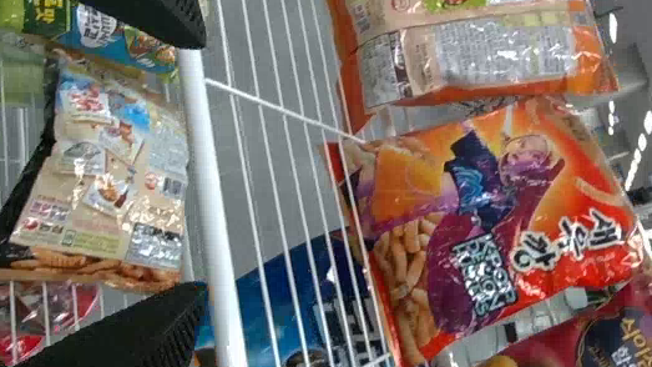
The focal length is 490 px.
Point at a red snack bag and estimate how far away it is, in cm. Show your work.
Pixel: (498, 210)
Edges: (370, 256), (612, 174)
Apparent span = √((612 - 370)² + (256 - 174)²) = 256 px
Actual span ≈ 19.7 cm
Distance = focal length × actual span / apparent span = 490 × 19.7 / 256 = 37.7 cm
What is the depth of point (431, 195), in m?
0.355
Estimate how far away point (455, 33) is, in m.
0.374
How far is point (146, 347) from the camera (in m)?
0.116
